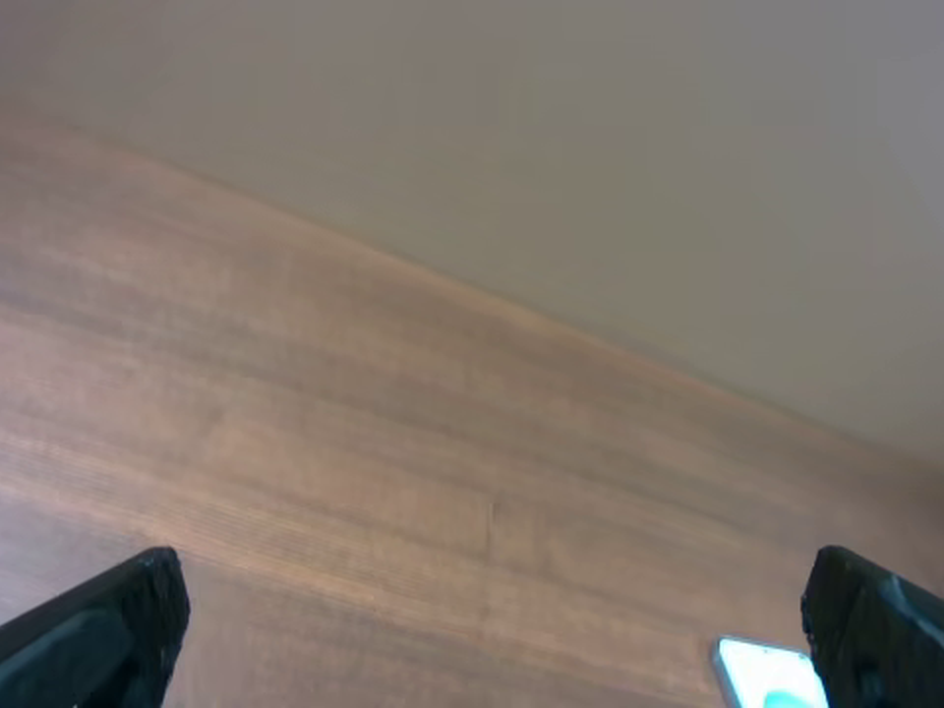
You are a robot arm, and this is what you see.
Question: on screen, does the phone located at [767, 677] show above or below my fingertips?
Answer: below

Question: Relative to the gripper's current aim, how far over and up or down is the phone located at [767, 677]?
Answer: right by 0.148 m; down by 0.244 m

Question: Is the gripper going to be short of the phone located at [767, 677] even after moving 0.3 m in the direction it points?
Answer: no

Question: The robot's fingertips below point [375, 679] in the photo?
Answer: no

